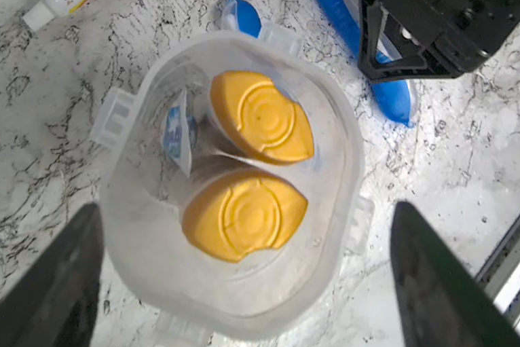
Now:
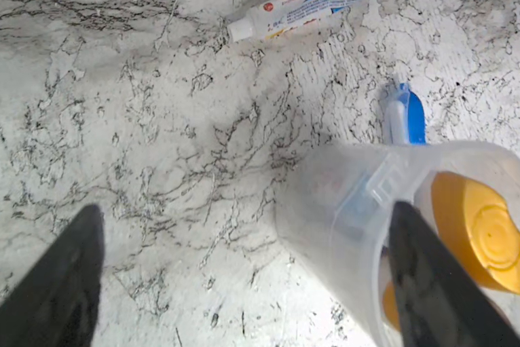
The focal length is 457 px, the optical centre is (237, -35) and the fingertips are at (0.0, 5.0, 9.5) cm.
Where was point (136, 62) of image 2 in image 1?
out of view
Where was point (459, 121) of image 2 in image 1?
[299, 6]
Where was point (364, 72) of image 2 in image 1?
[191, 0]
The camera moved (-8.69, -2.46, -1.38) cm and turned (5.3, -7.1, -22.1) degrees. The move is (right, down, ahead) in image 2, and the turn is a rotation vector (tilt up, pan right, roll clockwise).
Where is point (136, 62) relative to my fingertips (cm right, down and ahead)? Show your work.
Match in image 1: out of view, so can't triangulate
Estimated depth ~ 26.8 cm
Right of the camera ~ -5.9 cm
Down from the camera ~ 5.3 cm
Offset = (right, down, depth) - fingertips = (-5.9, 5.3, 26.8) - (0.0, 5.0, 9.5) = (-5.9, 0.3, 17.3) cm
Between the fingers? no
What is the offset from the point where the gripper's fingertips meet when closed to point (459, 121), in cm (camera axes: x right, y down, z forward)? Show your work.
Match in image 1: (299, 6)
Lens distortion: small
Without the rotation = (299, 6) rotated by (-5.3, 7.1, 22.1) degrees = (329, 82)
Shift in x = 329 - 459 = -130 px
Pixels from centre = 329 - 237 = 92 px
Depth = (focal length * move right - pixels from centre * move ahead) / shift = (457 * (-8.69) - 92 * (-1.38)) / (-130) = (-3971.33 - (-126.96)) / (-130) = -3844.37 / (-130) = 29.6 cm
Right of the camera ~ 14.3 cm
Down from the camera ~ 9.4 cm
Offset = (right, down, depth) - fingertips = (14.3, 9.4, 29.6) - (0.0, 5.0, 9.5) = (14.3, 4.4, 20.1) cm
Between the fingers? no
